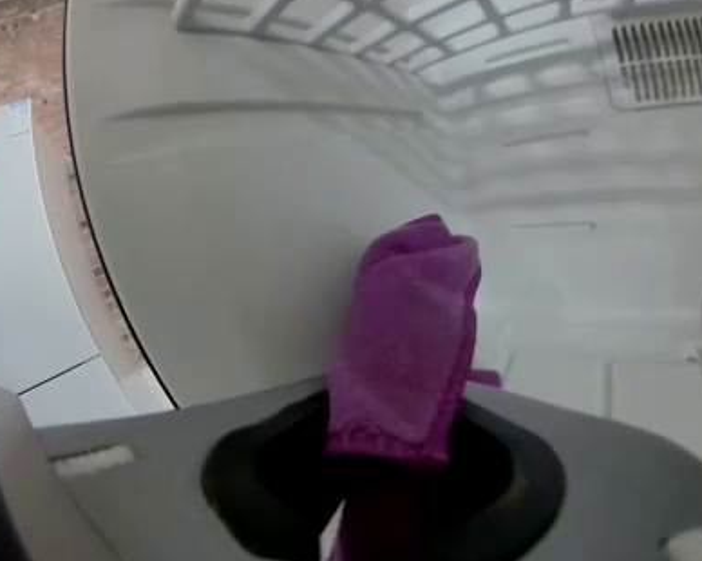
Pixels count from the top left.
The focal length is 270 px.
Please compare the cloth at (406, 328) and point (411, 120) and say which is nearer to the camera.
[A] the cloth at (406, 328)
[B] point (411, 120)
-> A
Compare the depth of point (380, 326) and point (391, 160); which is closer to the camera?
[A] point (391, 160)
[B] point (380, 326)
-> B
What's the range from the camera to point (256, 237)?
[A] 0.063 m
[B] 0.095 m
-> B
